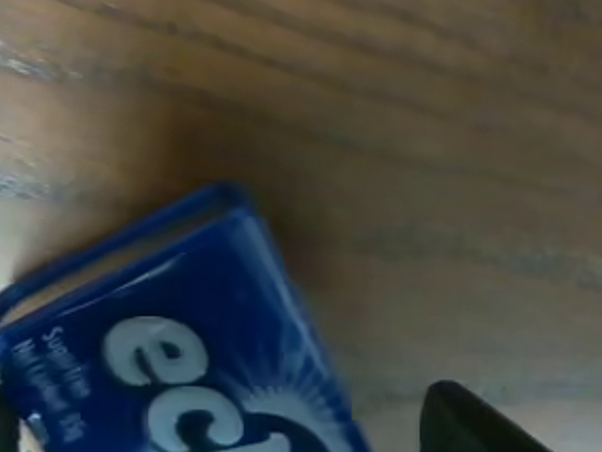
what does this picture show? a close-up of a blue pack with light-coloured letters on a wood-grain surface.
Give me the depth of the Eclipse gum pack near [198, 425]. It's roughly 0.086 m from the lens.
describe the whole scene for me a shiny blue container with pale lettering sits at an angle in the lower left, partly cut off by the edge of the photo. it's resting on a brown wooden surface with visible grain. dark shapes poke in along the bottom edge, probably the gripper's fingers.
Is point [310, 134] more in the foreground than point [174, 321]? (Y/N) N
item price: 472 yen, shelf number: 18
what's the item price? the item price is 472 yen.
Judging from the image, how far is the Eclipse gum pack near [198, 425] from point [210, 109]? Straight line: 0.044 m.
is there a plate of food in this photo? no, there's no plate of food in view.
